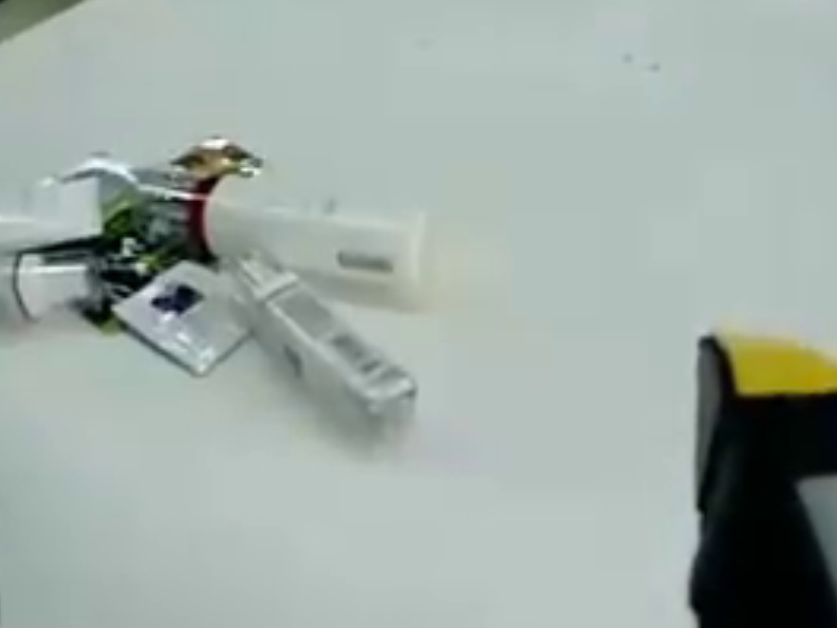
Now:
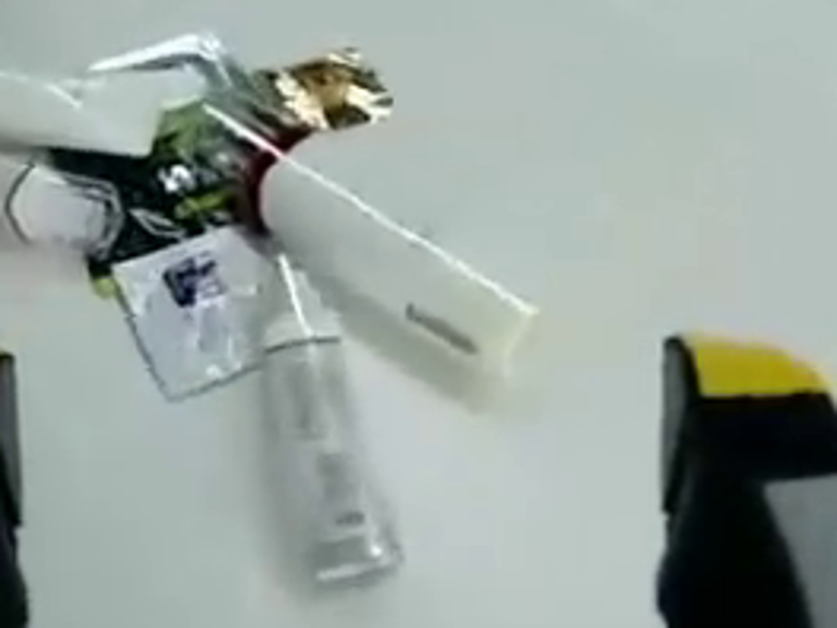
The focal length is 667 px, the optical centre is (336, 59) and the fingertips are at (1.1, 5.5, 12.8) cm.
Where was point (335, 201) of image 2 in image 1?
[257, 214]
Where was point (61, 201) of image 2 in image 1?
[56, 273]
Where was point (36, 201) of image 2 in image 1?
[35, 278]
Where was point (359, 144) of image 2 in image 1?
[255, 182]
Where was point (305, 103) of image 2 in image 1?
[199, 174]
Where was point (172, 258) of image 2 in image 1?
[154, 290]
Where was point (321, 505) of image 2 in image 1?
[346, 368]
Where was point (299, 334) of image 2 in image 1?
[275, 288]
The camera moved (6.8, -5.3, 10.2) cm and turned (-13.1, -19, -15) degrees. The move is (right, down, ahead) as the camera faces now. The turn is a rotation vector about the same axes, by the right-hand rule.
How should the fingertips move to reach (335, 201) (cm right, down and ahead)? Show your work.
Match in image 1: (257, 214)
Lens distortion: small
Without the rotation = (257, 214) rotated by (13.1, 19, 15) degrees = (461, 64)
Disparity in y = 64 - 201 = -137 px
Pixels from centre = 64 - 59 = 5 px
Depth = (focal length * move down - pixels from centre * move ahead) / disparity = (667 * (-5.3) - 5 * 10.2) / (-137) = (-3535.1 - 51) / (-137) = -3586.1 / (-137) = 26.2 cm
Right of the camera = (x - centre x) * depth / focal length = (335 - 336) * 26.2 / 667 = 0.0 cm
Down from the camera = (y - centre y) * depth / focal length = (201 - 59) * 26.2 / 667 = 5.6 cm
Offset = (right, down, depth) - fingertips = (0.0, 5.6, 26.2) - (1.1, 5.5, 12.8) = (-1.1, 0.1, 13.4) cm
Is that point where the fingertips would close? no
